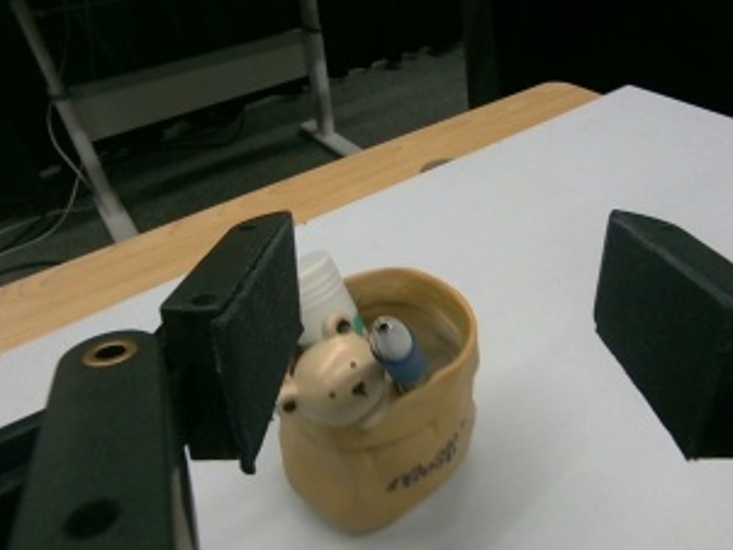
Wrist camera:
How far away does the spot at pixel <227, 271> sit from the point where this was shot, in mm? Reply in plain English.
The z-distance from the camera to the spot at pixel <227, 271> is 88 mm.
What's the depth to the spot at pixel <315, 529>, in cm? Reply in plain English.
Measured from the camera, the spot at pixel <315, 529> is 22.2 cm away.
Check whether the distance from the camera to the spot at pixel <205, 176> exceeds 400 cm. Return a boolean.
false
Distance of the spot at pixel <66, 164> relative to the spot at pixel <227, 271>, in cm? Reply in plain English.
The segment joining the spot at pixel <227, 271> and the spot at pixel <66, 164> has a length of 185.4 cm.
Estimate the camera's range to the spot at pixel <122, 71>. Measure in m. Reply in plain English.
The distance between the lens and the spot at pixel <122, 71> is 1.824 m.
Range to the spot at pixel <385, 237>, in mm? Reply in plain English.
The spot at pixel <385, 237> has a depth from the camera of 374 mm.
